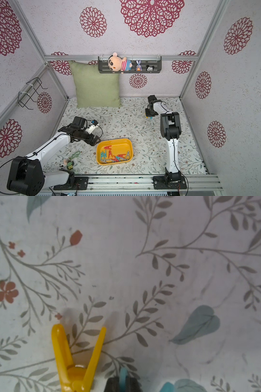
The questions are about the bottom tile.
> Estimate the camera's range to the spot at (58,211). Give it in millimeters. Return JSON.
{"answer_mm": 90}
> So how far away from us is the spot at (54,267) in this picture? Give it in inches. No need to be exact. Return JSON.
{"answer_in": 4}
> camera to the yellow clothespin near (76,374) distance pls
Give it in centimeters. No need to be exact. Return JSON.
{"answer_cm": 9}
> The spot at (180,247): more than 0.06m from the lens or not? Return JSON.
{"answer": true}
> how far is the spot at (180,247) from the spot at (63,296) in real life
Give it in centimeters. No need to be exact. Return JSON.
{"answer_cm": 7}
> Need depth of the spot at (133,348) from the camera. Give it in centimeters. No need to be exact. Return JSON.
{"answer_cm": 10}
